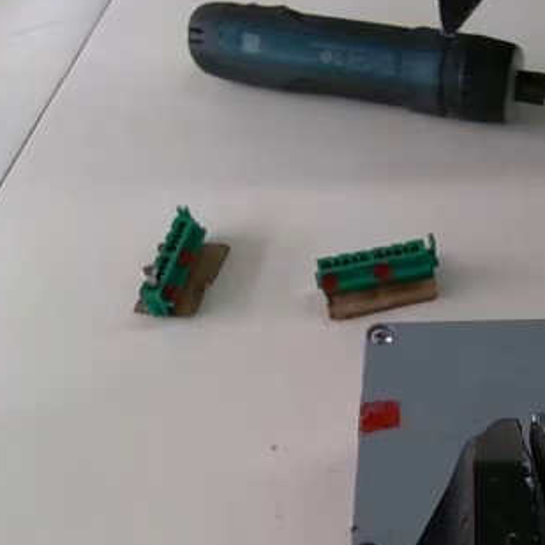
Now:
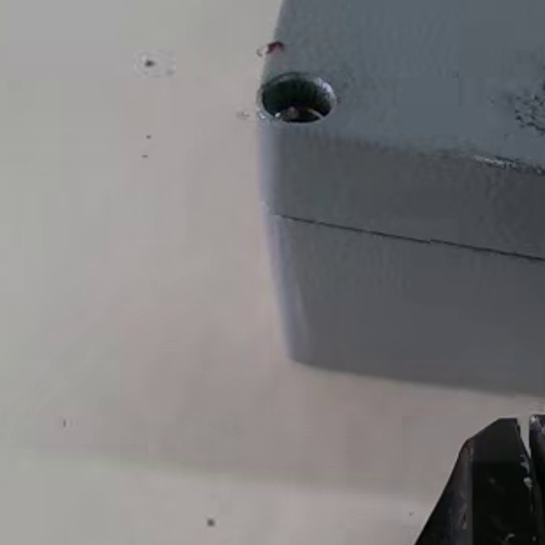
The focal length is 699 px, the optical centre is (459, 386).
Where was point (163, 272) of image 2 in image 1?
out of view
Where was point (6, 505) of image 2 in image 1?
out of view
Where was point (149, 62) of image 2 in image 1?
[275, 445]
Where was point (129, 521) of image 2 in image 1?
out of view
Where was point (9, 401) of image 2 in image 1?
out of view
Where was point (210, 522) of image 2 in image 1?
out of view
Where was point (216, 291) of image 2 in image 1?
out of view
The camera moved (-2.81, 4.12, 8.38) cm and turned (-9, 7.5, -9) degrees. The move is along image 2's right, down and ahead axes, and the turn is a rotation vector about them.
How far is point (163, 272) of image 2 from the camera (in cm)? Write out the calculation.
Match in image 1: out of view, so can't triangulate
Depth by eye ≈ 12.9 cm
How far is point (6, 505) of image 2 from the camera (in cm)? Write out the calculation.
Match in image 1: out of view, so can't triangulate
Depth by eye ≈ 10.8 cm
